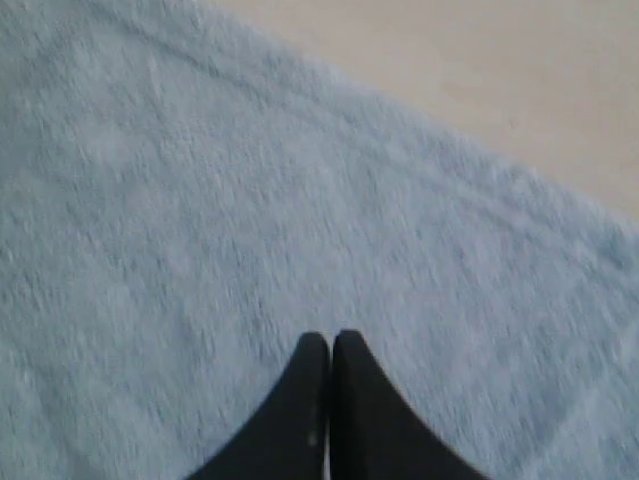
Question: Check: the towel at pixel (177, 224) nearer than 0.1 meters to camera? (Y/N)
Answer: N

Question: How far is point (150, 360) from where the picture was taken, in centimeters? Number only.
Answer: 19

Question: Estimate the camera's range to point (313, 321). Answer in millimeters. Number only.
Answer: 191

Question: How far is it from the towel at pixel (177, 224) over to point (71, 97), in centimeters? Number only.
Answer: 6

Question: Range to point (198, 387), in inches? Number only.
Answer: 8

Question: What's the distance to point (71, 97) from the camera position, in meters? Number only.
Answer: 0.21

